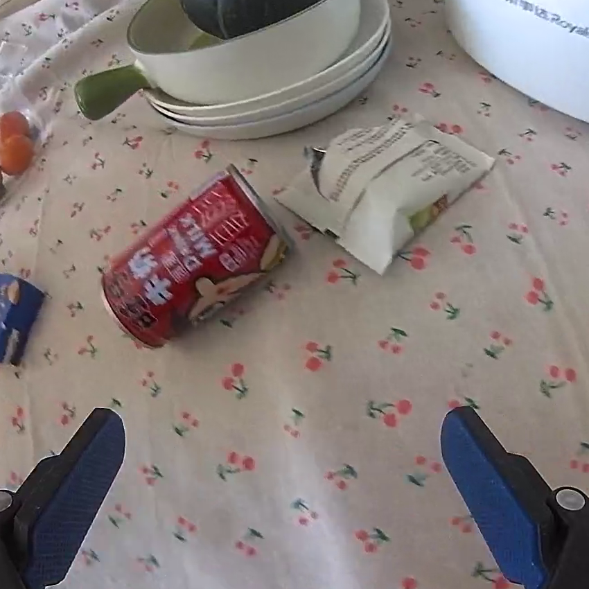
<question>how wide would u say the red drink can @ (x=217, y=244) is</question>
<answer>About 0.049 metres.</answer>
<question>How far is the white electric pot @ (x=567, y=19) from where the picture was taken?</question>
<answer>About 0.144 metres.</answer>
